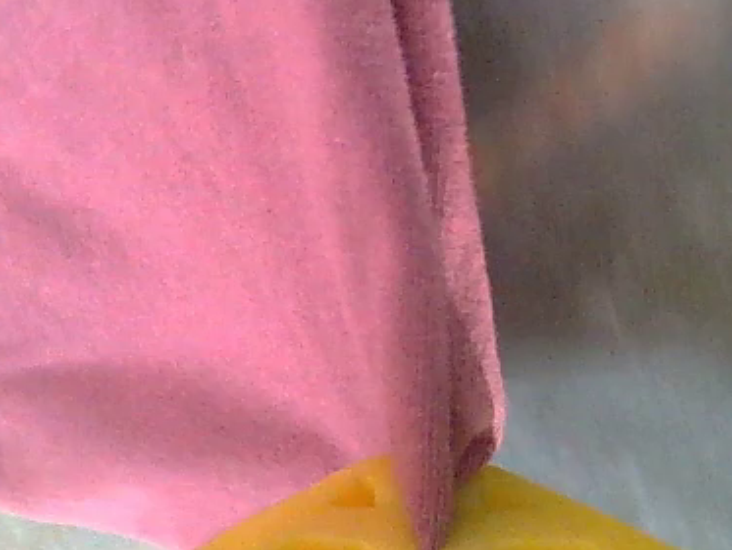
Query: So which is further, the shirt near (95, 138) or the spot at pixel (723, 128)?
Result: the shirt near (95, 138)
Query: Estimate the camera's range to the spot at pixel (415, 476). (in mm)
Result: 85 mm
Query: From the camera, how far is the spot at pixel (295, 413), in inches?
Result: 5.1 in
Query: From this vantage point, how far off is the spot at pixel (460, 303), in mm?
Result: 90 mm
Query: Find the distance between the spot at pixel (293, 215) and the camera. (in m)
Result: 0.104 m
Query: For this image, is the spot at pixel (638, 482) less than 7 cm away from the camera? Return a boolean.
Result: false
